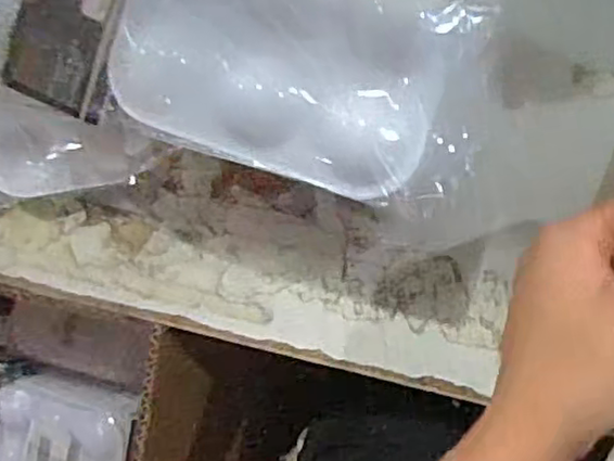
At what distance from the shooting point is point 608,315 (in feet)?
0.751

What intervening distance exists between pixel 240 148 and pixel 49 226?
0.181m

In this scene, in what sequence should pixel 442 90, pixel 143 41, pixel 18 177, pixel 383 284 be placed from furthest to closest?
1. pixel 18 177
2. pixel 383 284
3. pixel 143 41
4. pixel 442 90

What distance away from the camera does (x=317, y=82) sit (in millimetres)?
255

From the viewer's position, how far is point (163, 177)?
0.379 metres

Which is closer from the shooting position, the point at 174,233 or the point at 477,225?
the point at 477,225

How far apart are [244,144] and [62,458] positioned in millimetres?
427

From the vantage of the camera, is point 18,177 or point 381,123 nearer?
point 381,123

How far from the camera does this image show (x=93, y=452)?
23.98 inches

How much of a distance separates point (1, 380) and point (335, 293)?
1.275ft

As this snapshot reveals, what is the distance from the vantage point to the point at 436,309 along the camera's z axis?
342 millimetres

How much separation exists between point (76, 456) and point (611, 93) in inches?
19.35

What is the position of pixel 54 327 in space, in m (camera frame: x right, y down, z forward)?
(-0.194, 0.074, 0.610)

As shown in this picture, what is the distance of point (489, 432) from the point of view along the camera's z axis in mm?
252

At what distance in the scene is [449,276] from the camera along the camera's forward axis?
0.340 metres

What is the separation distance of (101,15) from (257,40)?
6.2cm

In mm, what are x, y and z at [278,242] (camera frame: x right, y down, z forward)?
(-13, 5, 365)

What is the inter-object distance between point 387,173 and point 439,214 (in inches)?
3.86

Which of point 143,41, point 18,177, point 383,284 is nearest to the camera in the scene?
point 143,41

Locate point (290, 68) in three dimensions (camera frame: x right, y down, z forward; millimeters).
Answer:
(-6, -60, 258)

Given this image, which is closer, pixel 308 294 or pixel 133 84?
pixel 133 84

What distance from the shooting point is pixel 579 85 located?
315 mm

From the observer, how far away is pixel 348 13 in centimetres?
24.9
